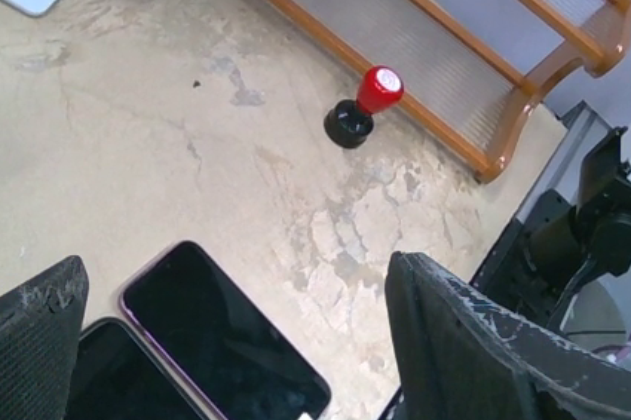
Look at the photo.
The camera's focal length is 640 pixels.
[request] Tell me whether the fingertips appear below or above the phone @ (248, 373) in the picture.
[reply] above
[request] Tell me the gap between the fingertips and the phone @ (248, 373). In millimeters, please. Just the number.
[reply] 281
